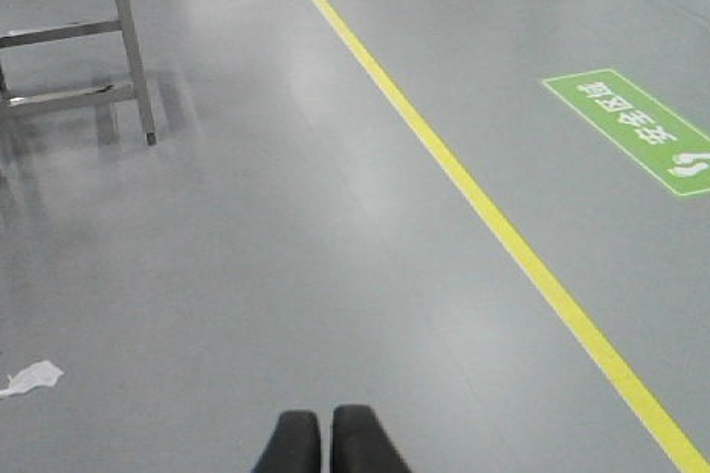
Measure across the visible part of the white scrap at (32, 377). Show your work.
True size ≈ 10.8 cm
Opposite edges: (7, 384), (61, 370)
Size in pixels = √((61 - 7)² + (384 - 370)²) = 56 px
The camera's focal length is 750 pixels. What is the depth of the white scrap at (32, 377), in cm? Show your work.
Distance from the camera = focal length × true size / size in pixels = 750 × 10.8 / 56 = 144.6 cm
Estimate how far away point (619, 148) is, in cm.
216.3
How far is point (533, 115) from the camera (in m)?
2.344
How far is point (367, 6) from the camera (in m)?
3.147
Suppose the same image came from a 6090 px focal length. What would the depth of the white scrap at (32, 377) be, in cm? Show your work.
Distance from the camera = focal length × true size / size in pixels = 6090 × 10.8 / 56 = 1174.5 cm
